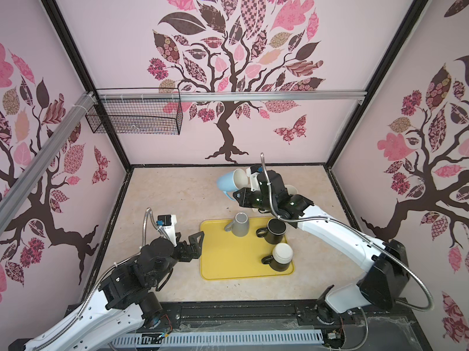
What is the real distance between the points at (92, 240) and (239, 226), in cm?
64.6
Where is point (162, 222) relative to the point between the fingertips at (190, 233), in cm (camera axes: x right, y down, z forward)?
-6.4, -5.7, -11.1
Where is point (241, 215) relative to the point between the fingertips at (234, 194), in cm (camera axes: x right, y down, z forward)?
3.7, 9.2, 10.8
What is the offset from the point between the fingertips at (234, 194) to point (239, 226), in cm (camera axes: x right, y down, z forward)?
3.2, 14.6, 13.1
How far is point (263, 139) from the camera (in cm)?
117.4
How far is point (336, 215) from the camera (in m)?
1.033
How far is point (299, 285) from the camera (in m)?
0.827
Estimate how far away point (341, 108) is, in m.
1.047
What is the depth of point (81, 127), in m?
0.861
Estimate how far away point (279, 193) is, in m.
0.598
